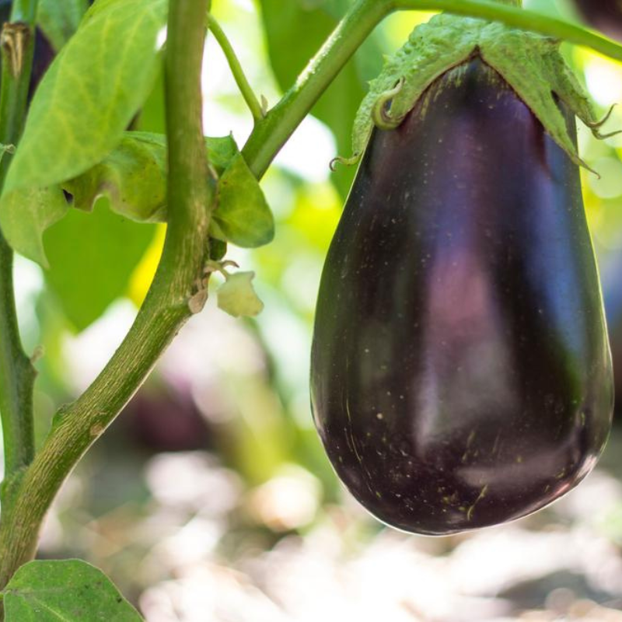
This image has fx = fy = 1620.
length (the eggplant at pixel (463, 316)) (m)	0.153
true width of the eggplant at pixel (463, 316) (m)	0.092
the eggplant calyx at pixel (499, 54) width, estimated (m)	0.071
